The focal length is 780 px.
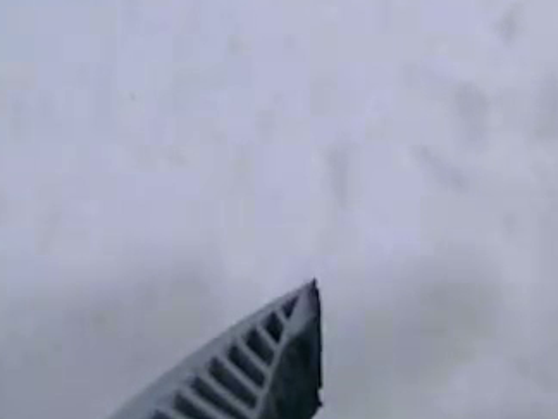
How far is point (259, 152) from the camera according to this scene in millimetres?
144

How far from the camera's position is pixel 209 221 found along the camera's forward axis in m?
0.141

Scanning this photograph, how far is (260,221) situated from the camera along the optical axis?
0.141m

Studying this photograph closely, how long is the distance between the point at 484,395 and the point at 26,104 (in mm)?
97

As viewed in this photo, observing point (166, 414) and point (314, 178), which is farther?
point (314, 178)

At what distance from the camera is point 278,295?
0.139 metres

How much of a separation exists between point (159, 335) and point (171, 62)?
4.9cm

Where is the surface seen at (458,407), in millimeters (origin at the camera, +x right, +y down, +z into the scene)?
(31, 34, 136)

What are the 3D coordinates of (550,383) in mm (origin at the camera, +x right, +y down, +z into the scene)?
(48, 31, 137)

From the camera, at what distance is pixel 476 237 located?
0.141 metres

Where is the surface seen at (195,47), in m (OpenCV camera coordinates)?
(-0.016, -0.030, 0.147)

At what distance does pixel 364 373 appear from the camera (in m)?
0.137

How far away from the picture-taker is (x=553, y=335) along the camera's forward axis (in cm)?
13.8

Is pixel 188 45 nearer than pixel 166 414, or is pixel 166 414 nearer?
pixel 166 414

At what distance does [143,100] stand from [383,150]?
4.5 centimetres

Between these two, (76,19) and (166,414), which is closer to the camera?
(166,414)

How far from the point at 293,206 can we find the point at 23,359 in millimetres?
52

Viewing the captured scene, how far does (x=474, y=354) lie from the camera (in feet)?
0.451

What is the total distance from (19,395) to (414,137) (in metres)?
0.081

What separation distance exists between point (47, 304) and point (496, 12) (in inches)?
3.88

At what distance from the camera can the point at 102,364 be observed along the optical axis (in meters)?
0.137
